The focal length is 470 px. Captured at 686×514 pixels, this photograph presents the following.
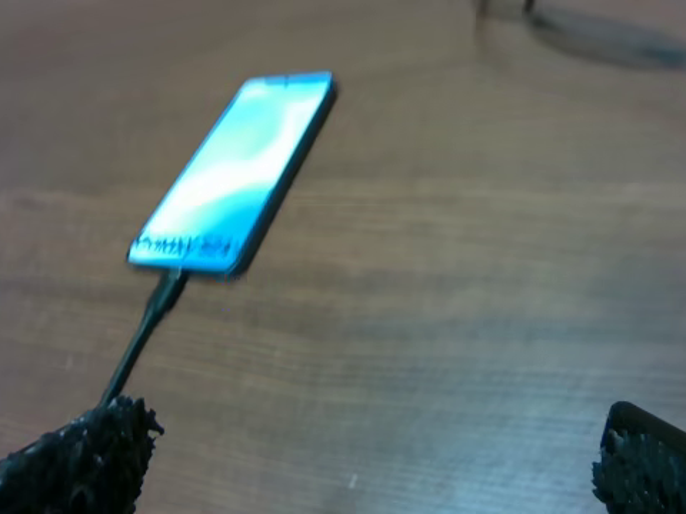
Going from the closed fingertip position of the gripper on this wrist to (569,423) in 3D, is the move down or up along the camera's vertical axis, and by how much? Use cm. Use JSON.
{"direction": "down", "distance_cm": 2.1}

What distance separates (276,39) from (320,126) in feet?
0.470

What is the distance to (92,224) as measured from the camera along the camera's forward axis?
0.306 meters

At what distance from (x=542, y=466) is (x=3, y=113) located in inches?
21.56

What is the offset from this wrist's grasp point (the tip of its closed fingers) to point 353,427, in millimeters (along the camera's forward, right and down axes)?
(77, -3, 29)

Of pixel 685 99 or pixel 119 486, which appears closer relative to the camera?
pixel 119 486

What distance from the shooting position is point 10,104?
18.79 inches

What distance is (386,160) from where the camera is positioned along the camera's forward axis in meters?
0.255

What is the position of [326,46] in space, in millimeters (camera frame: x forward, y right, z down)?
(356, -12, -162)

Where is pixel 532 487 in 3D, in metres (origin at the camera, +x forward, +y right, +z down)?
(0.141, 0.060, 0.073)

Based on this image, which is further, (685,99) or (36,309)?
(36,309)

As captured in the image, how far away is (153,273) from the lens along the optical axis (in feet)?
0.848

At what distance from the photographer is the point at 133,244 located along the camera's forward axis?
269 mm

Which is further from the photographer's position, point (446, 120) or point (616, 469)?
point (446, 120)

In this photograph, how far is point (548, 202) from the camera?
203 mm

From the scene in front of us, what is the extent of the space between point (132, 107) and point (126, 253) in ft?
0.589

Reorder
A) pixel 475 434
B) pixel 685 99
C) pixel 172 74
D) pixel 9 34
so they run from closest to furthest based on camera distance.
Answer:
pixel 475 434, pixel 685 99, pixel 172 74, pixel 9 34

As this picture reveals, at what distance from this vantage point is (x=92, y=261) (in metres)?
0.282

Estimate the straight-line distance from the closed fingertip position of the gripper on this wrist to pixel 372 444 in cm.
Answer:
7.8

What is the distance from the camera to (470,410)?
161mm

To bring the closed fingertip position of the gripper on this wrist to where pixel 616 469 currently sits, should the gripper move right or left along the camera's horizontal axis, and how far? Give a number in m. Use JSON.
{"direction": "right", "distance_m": 0.046}

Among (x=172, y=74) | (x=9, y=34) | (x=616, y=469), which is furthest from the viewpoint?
(x=9, y=34)

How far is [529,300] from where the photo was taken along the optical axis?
0.178m

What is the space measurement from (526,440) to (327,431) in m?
0.071

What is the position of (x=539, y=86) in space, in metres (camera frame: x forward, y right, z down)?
(0.253, 0.112, -0.097)

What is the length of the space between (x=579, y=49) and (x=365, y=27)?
0.164 m

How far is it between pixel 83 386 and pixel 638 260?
250 millimetres
